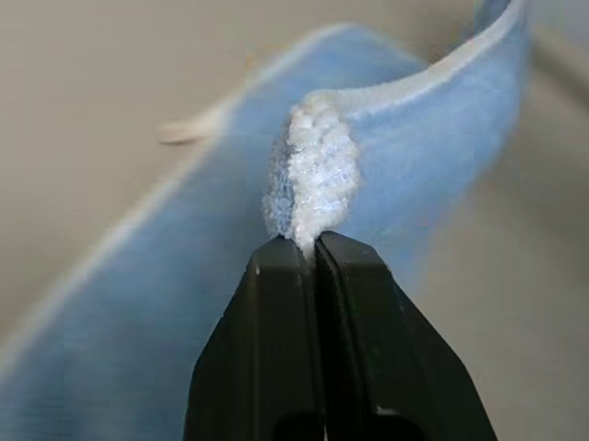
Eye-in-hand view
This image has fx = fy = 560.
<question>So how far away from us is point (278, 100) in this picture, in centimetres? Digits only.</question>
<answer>33.7</answer>
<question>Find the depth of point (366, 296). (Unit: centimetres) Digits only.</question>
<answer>7.4</answer>
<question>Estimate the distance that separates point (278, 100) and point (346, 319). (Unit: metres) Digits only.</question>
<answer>0.280</answer>
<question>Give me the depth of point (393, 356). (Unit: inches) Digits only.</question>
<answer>2.6</answer>
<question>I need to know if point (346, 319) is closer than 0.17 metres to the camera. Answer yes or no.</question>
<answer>yes</answer>
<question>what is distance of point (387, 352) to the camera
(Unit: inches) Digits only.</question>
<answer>2.6</answer>
